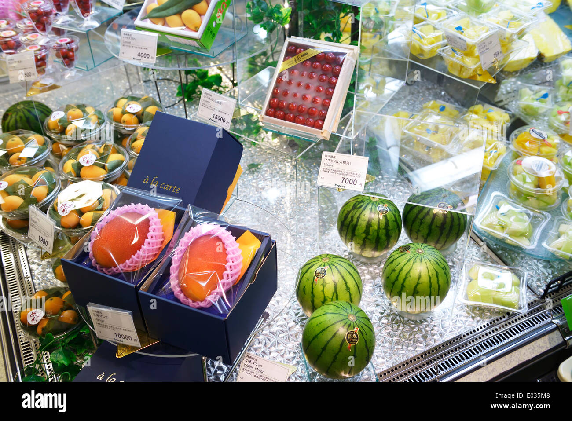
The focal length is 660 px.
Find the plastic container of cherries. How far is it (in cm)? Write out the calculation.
Pixel: (309, 87)
Opposite edges: (287, 131), (331, 42)
Apparent size = √((331 - 287)² + (131 - 42)²) = 99 px
Actual size ≈ 24.6 cm
Distance = focal length × actual size / apparent size = 660 × 24.6 / 99 = 164.0 cm
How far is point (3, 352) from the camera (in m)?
1.47
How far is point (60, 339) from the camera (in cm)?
144.7
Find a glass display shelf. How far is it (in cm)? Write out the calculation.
Pixel: (196, 56)
Opposite edges: (106, 43), (274, 43)
Apparent size = 274 - 106 = 168 px
Actual size ≈ 46.1 cm
Distance = focal length × actual size / apparent size = 660 × 46.1 / 168 = 181.1 cm
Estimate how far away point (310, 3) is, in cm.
172.7
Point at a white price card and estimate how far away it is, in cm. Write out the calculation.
Pixel: (262, 370)
Opposite edges: (240, 368), (293, 371)
Apparent size = √((293 - 240)² + (371 - 368)²) = 53 px
Actual size ≈ 11.0 cm
Distance = focal length × actual size / apparent size = 660 × 11.0 / 53 = 137.0 cm
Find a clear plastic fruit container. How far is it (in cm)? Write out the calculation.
Pixel: (511, 221)
Opposite edges: (479, 211), (541, 232)
Apparent size = √((541 - 479)² + (232 - 211)²) = 65 px
Actual size ≈ 16.5 cm
Distance = focal length × actual size / apparent size = 660 × 16.5 / 65 = 167.5 cm
